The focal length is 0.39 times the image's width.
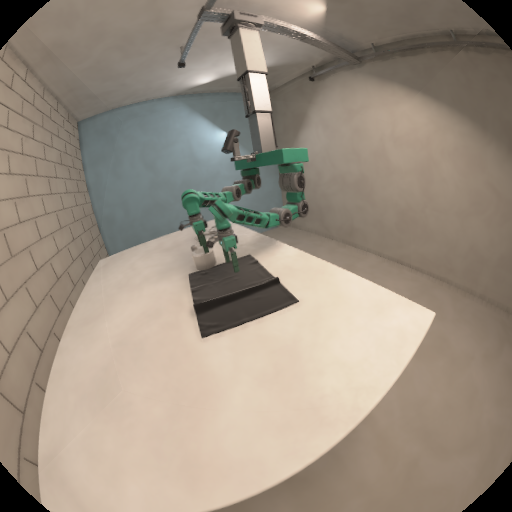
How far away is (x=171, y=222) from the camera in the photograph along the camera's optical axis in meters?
2.76

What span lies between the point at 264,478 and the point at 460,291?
2368 mm

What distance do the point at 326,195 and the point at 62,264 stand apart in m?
3.18

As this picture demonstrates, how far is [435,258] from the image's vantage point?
150.7cm

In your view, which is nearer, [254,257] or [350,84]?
[254,257]

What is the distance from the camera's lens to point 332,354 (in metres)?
0.43

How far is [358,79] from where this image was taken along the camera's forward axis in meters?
1.40

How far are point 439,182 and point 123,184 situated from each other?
148.30 inches

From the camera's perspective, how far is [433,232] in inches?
57.52

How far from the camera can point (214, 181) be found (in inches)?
114.03

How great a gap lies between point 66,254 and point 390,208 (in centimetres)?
326.9

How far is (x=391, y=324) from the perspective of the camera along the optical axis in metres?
0.46

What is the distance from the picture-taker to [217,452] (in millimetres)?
245

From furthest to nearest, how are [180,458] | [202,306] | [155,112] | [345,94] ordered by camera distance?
[155,112]
[345,94]
[202,306]
[180,458]

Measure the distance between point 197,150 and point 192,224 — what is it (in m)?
2.32

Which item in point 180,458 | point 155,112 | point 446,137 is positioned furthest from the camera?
point 155,112

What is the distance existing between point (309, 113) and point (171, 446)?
10.814 ft

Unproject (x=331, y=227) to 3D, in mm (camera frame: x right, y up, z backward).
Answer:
(1136, 429, -2812)

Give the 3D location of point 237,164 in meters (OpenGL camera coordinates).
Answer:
(-0.134, 0.664, -1.329)

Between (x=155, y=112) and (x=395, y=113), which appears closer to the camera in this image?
(x=395, y=113)

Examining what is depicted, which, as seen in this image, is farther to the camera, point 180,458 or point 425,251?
point 425,251

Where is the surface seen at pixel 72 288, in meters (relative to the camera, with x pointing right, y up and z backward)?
(-1.479, -0.262, -1.094)

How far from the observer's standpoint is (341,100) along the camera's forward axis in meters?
1.75
